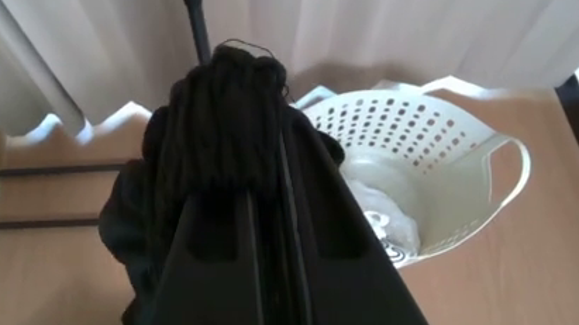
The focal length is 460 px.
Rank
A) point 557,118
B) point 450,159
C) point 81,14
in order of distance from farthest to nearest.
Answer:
1. point 557,118
2. point 450,159
3. point 81,14

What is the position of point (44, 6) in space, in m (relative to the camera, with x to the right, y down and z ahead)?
(-0.523, -0.335, 0.899)

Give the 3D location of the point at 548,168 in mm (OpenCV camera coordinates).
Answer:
(724, 13, 1399)

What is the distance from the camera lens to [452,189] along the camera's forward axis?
1139mm

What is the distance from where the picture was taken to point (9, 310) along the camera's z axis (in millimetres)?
1121

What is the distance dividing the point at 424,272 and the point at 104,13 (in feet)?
3.309

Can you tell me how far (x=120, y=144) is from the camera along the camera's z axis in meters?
1.340

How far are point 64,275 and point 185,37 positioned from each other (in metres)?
0.712

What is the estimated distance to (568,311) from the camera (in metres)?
1.233

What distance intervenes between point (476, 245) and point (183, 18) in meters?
0.951

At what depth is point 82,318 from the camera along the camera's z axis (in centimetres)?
113.1

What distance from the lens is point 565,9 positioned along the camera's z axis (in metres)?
1.158

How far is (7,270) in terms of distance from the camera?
116.5cm

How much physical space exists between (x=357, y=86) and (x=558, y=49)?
53.3cm

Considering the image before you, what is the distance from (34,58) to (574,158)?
58.35 inches

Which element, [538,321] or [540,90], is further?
[540,90]

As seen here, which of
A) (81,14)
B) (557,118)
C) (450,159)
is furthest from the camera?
(557,118)

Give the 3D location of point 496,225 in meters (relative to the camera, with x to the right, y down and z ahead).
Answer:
(0.546, 0.167, 1.314)

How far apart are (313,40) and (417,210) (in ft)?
1.711

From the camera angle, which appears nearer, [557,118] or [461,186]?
[461,186]

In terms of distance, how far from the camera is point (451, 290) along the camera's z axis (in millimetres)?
1232

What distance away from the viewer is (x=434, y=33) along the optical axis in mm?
1191

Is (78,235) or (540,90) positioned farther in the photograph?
(540,90)
